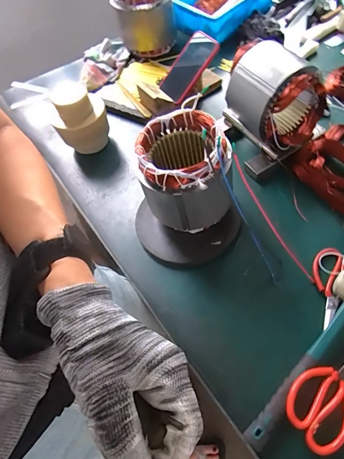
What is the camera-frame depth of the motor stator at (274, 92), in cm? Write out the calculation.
Edges: (234, 58), (321, 117)
Physical span parallel to the image plane ≈ 20.4 cm
Span in the image = sqrt((321 - 234)^2 + (117 - 58)^2) = 105 px
Focal length ≈ 330 px
Depth = focal length * physical span / span in the image = 330 * 20.4 / 105 = 64.1 cm
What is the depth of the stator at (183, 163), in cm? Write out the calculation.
Edges: (184, 108), (184, 232)
Physical span parallel to the image plane ≈ 21.1 cm
Span in the image = 232 - 108 = 124 px
Depth = focal length * physical span / span in the image = 330 * 21.1 / 124 = 56.2 cm
